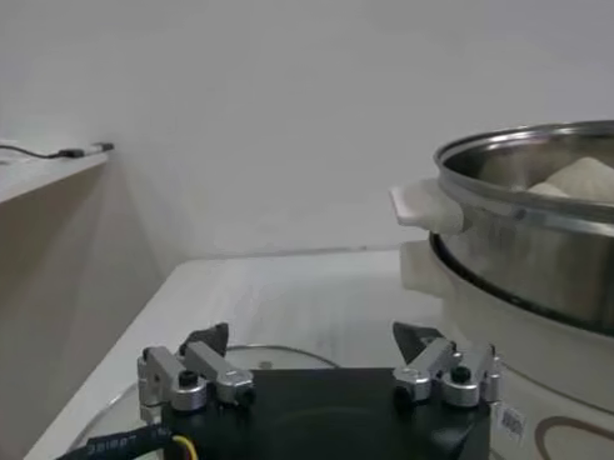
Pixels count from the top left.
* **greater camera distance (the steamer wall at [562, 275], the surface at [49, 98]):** the surface at [49, 98]
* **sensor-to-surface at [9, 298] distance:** 794 mm
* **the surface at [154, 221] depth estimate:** 720 mm
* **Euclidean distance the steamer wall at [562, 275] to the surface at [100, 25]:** 682 mm
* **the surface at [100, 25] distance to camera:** 611 mm
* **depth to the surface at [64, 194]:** 710 mm
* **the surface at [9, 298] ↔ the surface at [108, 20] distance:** 574 mm
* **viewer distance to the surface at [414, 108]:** 627 mm
